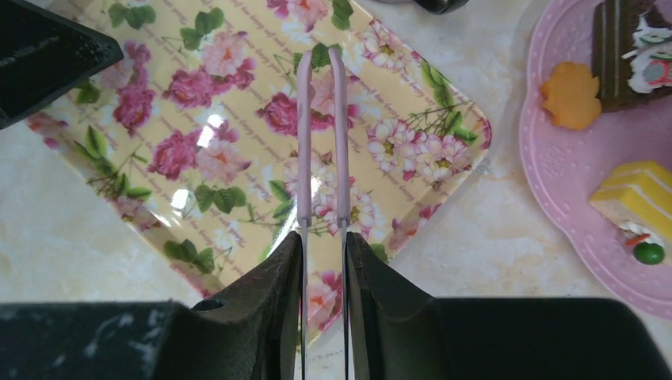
Query: Suppose the image is mirrored so that its top and bottom trade places. Is the yellow flowery tray @ (171,130) then on the right or left side?
Result: left
Query: If the yellow cake slice @ (631,198) were pushed a little toward the left edge of the frame, would it get farther from the centre?
Result: no
Query: From the camera's own point of view, is the yellow cake slice @ (631,198) toward its left or right?
Result: right
